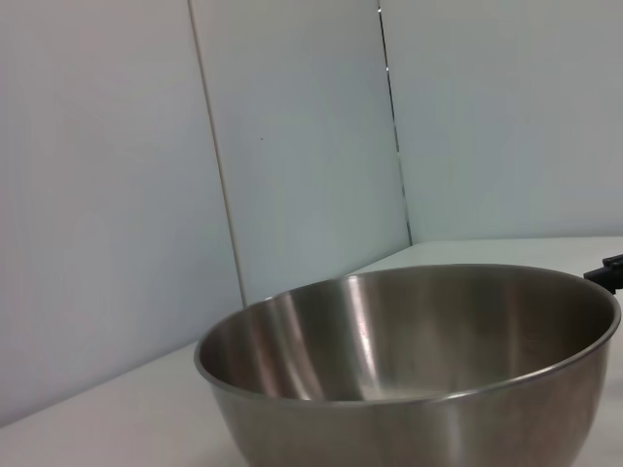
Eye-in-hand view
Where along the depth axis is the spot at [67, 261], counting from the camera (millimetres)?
I'd say 556 mm.
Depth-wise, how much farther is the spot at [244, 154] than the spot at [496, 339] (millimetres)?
By about 352 mm.
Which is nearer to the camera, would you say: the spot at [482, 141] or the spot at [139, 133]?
The spot at [139, 133], by the look of it.
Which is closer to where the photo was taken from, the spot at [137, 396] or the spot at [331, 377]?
The spot at [331, 377] is in front.
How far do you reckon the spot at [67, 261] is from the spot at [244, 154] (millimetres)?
approx 251 mm
